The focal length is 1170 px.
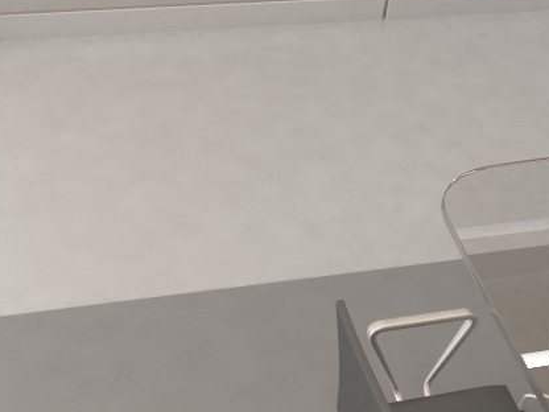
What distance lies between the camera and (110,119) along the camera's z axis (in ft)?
14.4

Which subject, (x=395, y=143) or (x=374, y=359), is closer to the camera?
(x=374, y=359)

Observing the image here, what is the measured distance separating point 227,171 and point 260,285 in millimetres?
613

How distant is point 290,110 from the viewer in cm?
455

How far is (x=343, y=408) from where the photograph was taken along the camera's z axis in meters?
2.73

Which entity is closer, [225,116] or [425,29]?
[225,116]

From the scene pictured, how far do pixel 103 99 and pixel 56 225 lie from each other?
753 mm

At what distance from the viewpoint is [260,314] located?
3.66 metres

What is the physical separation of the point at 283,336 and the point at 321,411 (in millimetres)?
315

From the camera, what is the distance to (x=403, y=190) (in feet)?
13.9

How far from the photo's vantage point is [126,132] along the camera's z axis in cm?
434

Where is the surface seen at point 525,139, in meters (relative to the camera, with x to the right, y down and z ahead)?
(0.98, -0.26, 4.55)

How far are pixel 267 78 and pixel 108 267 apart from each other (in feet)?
4.21

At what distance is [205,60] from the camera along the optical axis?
4780 millimetres

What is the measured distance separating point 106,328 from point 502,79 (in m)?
2.16

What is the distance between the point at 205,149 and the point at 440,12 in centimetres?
151

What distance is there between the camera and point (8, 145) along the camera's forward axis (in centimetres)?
422

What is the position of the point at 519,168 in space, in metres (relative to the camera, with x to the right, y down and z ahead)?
(0.66, -0.10, 3.15)

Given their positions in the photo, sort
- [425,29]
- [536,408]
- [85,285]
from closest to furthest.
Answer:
1. [536,408]
2. [85,285]
3. [425,29]

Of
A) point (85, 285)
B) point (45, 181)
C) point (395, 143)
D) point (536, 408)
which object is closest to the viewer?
point (536, 408)

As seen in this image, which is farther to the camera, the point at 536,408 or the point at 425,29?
the point at 425,29

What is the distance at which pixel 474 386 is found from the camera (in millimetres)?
3497

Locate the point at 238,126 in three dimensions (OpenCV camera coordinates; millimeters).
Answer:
(-136, -301, 4441)
